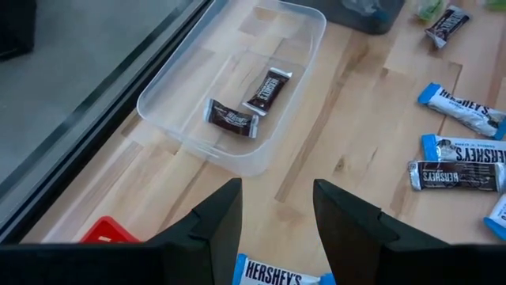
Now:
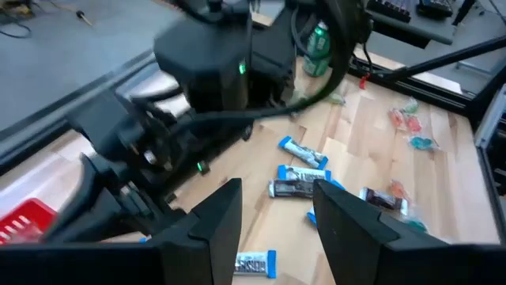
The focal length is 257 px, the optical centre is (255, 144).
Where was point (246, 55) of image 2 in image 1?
moved
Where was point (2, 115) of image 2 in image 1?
[95, 72]
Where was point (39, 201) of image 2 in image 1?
[110, 219]
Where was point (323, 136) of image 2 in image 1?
[495, 78]
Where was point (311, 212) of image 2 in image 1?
[493, 218]
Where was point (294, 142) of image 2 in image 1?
[446, 94]
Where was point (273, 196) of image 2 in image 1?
[420, 189]
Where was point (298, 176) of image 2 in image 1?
[460, 155]
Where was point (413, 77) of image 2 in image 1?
out of view
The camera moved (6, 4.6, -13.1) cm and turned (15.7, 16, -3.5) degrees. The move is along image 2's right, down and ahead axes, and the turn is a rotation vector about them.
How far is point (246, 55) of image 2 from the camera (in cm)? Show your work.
Match in image 1: it moved, so can't triangulate
Depth ≈ 17.6 cm
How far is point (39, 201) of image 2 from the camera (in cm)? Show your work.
Match in image 1: (110, 219)
Lens distortion: small
Without the rotation = (110, 219) rotated by (-15.7, -16, 3.5) degrees = (-51, 323)
Disparity in y = 323 - 201 = 122 px
Pixels from centre = 323 - 144 = 179 px
Depth = (focal length * move down - pixels from centre * move ahead) / disparity = (257 * 4.6 - 179 * (-13.1)) / 122 = (1182.2 - (-2344.9)) / 122 = 3527.1 / 122 = 28.9 cm
